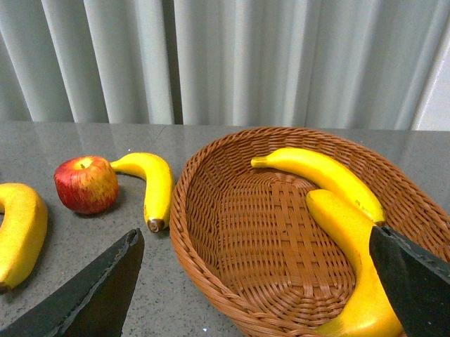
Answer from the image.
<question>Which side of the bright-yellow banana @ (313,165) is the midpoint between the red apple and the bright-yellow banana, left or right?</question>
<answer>Left.</answer>
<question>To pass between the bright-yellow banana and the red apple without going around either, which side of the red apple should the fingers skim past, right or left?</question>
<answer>Right.</answer>
